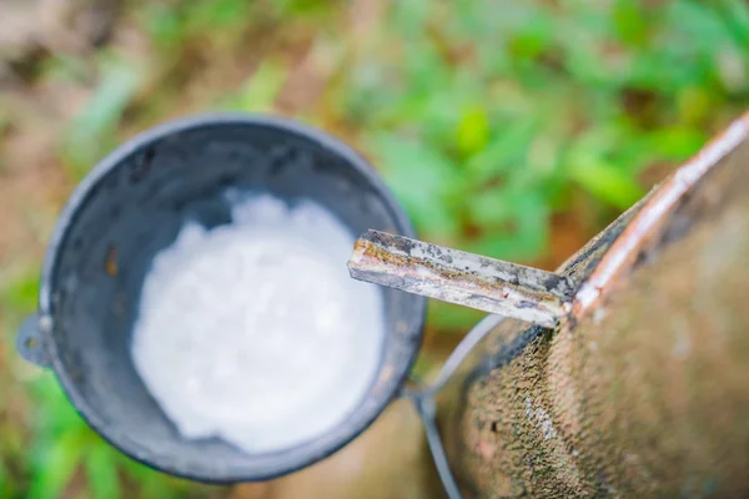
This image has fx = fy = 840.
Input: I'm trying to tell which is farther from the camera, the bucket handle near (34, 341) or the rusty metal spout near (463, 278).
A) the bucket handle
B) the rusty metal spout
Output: A
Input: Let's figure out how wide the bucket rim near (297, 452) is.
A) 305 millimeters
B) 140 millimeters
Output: B
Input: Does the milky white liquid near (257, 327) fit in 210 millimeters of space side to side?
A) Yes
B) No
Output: A
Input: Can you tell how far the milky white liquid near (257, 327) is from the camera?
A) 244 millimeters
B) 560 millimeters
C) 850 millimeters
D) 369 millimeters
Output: D
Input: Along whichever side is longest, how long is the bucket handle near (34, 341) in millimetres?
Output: 19 millimeters.
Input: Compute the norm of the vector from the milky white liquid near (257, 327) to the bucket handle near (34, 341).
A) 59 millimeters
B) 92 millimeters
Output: B
